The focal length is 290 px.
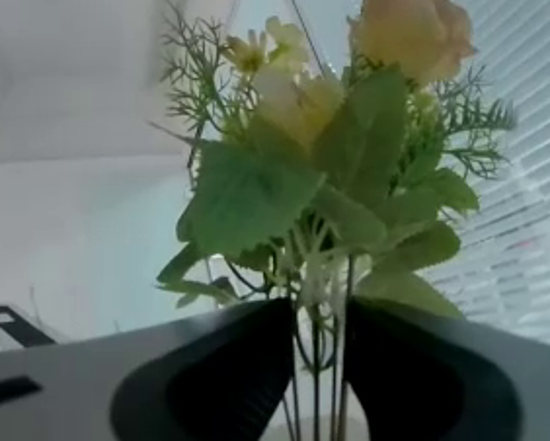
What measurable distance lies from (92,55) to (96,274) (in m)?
1.828

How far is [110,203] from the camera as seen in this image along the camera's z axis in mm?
2363

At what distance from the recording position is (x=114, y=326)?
2141mm

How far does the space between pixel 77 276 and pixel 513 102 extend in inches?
103.57

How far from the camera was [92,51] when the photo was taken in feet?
7.219

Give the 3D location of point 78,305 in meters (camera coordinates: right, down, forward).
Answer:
(-1.428, 0.653, 2.066)

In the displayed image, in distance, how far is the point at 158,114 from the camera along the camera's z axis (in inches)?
107.30

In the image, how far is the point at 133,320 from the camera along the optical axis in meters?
2.215

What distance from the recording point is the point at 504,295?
0.383m

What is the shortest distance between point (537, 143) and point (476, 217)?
153 mm

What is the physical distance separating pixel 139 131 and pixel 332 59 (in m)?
2.468

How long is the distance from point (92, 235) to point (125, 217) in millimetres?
292

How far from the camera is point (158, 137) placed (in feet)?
8.745

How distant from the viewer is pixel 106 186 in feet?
7.821

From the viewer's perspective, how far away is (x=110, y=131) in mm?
2531

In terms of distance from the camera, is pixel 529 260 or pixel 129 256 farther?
pixel 129 256

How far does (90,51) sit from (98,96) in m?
0.459

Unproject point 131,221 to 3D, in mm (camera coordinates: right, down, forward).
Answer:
(-1165, 36, 2398)

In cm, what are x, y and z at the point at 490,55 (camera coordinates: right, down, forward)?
(31.4, -23.5, 31.2)
